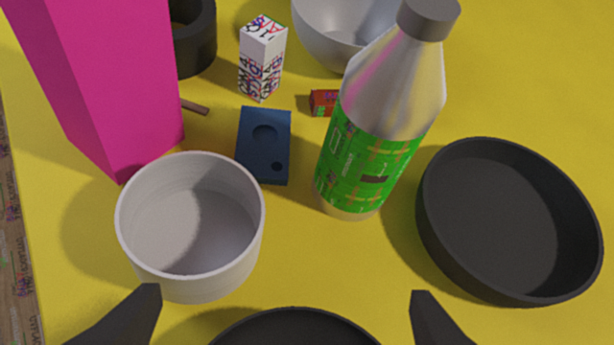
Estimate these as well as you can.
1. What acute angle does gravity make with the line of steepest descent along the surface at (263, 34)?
90 degrees
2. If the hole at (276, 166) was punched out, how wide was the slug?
10 millimetres
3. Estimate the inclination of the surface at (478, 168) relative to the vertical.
90 degrees
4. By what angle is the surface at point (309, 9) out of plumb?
31 degrees
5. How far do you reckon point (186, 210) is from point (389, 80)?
183 millimetres
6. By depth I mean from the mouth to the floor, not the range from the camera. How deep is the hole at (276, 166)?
7 millimetres
